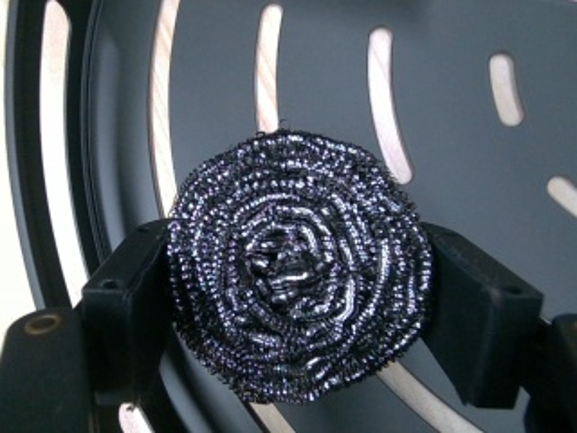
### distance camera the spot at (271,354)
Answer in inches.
It's 2.6 in away.

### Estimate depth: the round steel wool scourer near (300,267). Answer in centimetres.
I'd say 6.5 cm.

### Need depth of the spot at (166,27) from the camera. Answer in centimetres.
Close to 14.7 cm.

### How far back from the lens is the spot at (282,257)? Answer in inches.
Looks like 2.6 in.

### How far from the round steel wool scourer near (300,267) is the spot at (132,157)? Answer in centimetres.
Straight line: 10.1 cm.

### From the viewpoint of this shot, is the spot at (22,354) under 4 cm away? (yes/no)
no

